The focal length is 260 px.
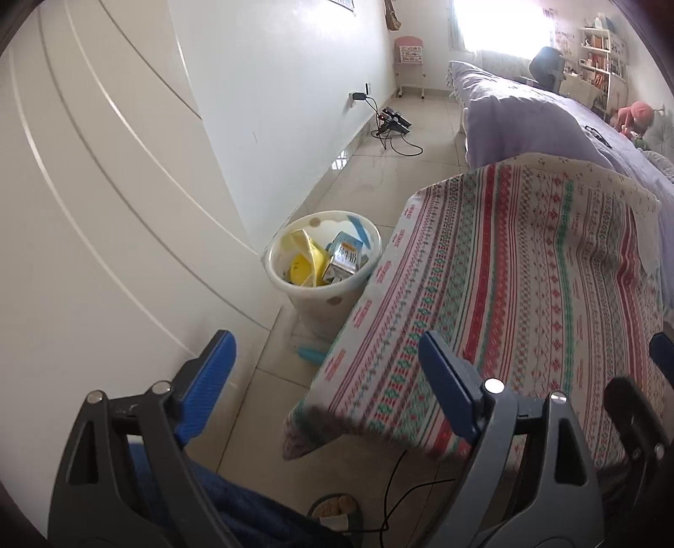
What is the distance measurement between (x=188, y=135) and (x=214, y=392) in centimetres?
38.3

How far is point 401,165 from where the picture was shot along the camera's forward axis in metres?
1.19

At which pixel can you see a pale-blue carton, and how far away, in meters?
(343,259), 0.387 meters

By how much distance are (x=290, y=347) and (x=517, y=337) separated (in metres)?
0.40

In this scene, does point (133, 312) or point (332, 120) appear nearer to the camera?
point (133, 312)

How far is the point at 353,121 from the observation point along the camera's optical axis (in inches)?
50.89

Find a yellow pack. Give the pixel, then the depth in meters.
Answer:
(301, 264), 0.437 meters

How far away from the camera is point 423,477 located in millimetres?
368

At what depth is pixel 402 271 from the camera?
336 millimetres

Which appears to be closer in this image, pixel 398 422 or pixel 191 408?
pixel 191 408

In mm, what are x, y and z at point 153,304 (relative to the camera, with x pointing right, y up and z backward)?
(-245, -55, -306)

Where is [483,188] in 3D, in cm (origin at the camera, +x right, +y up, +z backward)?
(27.1, 13.3, -37.4)

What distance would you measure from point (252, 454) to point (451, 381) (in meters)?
0.58

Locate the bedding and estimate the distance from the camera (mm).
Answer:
(526,122), 282 mm

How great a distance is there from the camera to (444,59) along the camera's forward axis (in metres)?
1.99

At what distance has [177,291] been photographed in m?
0.35

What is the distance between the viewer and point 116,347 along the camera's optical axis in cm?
24.1

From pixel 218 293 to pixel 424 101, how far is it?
8.880ft

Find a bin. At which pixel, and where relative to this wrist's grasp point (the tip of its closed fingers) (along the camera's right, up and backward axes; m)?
(324,270), offset (-0.002, 0.028, -0.249)

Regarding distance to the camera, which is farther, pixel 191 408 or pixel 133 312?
pixel 133 312

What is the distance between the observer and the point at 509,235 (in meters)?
0.35

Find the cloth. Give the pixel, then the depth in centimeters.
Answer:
(505,295), 28.1 centimeters
